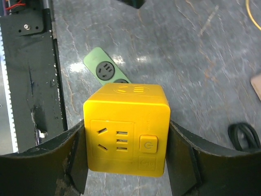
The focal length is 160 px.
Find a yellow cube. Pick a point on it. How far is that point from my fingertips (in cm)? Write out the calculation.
Where the fingertips would meet: at (127, 120), depth ~ 14.9 cm
Yellow cube: at (126, 122), depth ~ 10.6 cm
Forward = object depth - fingertip depth = 10.6 - 14.9 = -4.3 cm
Right of the fingertips ~ 0.0 cm
Down from the fingertips ~ -0.5 cm
Total distance = sqrt(forward**2 + right**2 + down**2) = sqrt((-4.3)**2 + 0.0**2 + (-0.5)**2) = 4.3 cm
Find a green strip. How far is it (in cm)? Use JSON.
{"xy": [104, 69], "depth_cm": 30.1}
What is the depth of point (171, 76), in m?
0.317
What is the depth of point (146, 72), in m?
0.322
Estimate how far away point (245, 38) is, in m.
0.299
